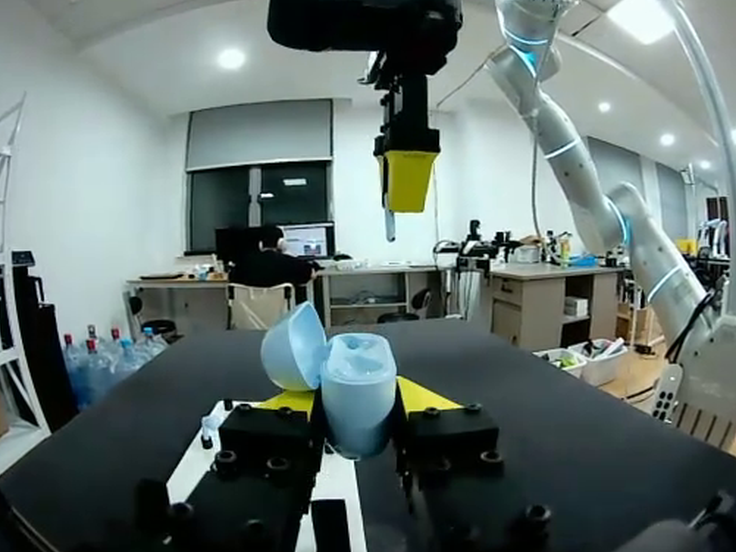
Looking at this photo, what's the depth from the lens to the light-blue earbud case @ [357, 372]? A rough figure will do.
10 cm
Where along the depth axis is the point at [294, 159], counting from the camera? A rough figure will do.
287 cm
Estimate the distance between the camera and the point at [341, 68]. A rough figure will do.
218 cm
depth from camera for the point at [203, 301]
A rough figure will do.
260 cm
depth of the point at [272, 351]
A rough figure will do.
10 cm
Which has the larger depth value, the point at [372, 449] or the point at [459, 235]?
the point at [459, 235]
